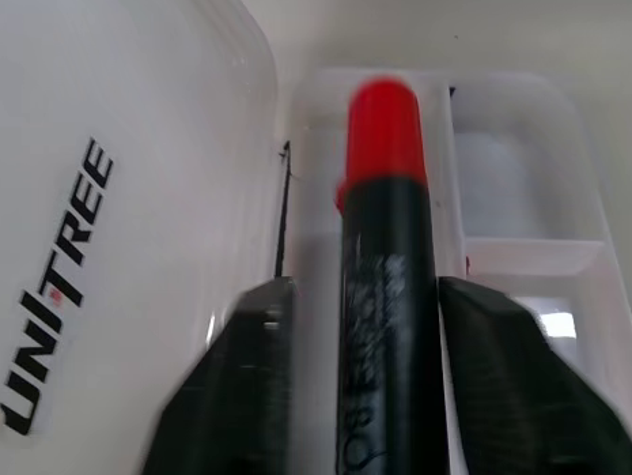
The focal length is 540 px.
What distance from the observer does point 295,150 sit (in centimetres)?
17.5

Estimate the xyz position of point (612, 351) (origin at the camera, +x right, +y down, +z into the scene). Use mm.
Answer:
(78, 30, 140)

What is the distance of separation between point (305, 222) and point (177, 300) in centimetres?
5.7

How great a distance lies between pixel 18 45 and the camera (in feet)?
0.302

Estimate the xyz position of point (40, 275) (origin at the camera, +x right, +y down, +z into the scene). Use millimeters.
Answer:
(-45, 6, 87)

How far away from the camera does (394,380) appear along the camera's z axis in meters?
0.088

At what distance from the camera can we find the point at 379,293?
0.096 m

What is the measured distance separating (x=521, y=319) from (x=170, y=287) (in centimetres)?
6.8

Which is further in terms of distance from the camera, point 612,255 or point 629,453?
point 612,255

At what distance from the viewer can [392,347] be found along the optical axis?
0.090 metres

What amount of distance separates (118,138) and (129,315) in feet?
0.118

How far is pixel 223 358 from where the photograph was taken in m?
0.077

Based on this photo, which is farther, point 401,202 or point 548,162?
point 548,162

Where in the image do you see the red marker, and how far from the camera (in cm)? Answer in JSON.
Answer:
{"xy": [389, 336], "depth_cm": 9.1}

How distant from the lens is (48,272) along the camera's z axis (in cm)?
8.8

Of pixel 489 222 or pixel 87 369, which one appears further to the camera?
pixel 489 222

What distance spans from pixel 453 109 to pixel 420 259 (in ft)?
0.331

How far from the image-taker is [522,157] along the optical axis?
0.572 ft
